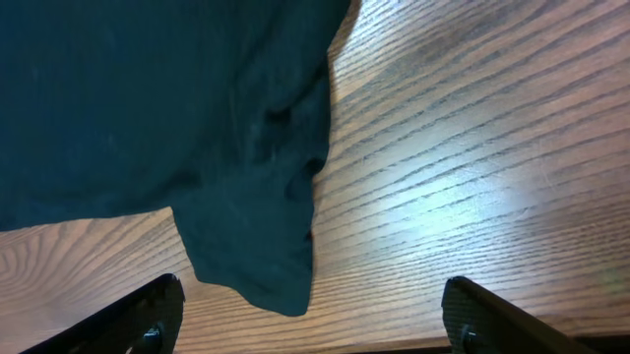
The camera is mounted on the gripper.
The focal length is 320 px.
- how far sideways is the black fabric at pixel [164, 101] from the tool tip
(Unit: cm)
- Left by 9.8 centimetres.
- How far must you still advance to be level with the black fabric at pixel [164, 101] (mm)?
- 138 millimetres.
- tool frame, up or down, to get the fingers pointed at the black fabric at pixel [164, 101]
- Up.
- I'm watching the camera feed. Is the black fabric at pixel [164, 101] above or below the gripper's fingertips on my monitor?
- Above.
